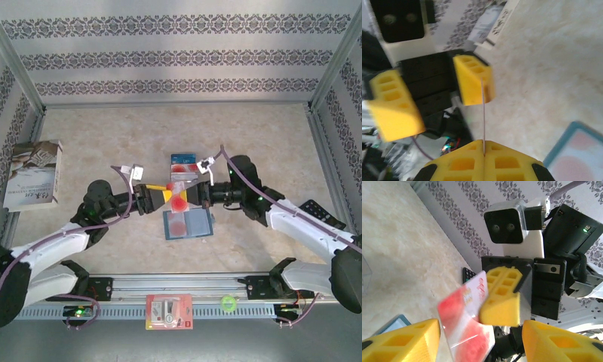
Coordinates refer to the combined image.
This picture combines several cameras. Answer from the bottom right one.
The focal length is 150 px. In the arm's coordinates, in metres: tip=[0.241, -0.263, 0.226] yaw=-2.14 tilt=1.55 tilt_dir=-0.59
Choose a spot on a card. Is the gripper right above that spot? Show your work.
Card: pixel (467, 324)
Where the gripper would land: (455, 342)
Error right in the image ≈ 0.004 m
Error up in the image ≈ 0.014 m
Image right, in the arm's axes = (cos(yaw), sin(yaw)) = (cos(-2.14), sin(-2.14)) = (-0.539, -0.842)
Image up, in the arm's axes = (-sin(yaw), cos(yaw)) = (0.842, -0.539)
Move = error right × image right + error up × image up = 0.004 × (-0.539, -0.842) + 0.014 × (0.842, -0.539) = (0.010, -0.011) m
Target = tip + move = (0.241, -0.263) + (0.010, -0.011) = (0.251, -0.274) m
Distance to move = √(0.010² + (-0.011)²) = 0.015 m
Lined up (within 0.02 m)? 0.015 < 0.02, so yes
